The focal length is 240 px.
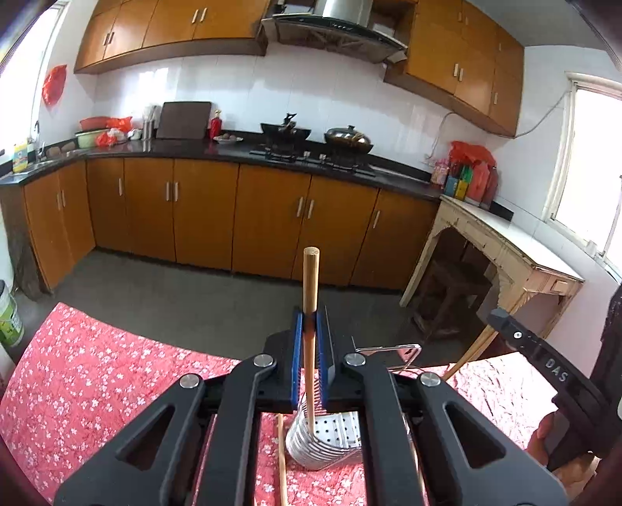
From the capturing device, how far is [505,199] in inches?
55.57

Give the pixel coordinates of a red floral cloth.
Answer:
(78, 369)

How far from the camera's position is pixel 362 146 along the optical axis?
1297 mm

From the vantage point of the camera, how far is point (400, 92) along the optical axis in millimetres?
1420

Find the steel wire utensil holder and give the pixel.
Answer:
(331,440)

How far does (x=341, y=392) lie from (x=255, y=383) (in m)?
0.027

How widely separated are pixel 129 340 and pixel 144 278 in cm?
119.4

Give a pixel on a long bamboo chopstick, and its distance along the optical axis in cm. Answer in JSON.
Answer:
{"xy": [311, 288], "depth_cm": 10.9}

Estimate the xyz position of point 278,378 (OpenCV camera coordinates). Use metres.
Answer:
(-0.010, 0.041, 0.071)

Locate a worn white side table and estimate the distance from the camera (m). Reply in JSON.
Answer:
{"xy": [505, 249], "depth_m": 0.722}

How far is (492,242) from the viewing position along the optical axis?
80.1 centimetres

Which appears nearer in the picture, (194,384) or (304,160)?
(194,384)

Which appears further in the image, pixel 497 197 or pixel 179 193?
pixel 497 197

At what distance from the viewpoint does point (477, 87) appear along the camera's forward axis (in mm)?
1057

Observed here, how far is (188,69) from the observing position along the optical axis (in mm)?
1218

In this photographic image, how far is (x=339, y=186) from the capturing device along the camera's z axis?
3.977ft

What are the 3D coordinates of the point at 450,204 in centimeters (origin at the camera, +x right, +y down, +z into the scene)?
(77.1, -26.7, 114.2)

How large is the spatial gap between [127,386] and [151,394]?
0.041m

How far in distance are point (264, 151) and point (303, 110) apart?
0.499 meters

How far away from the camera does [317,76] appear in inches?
53.36

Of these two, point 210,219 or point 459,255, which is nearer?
point 210,219
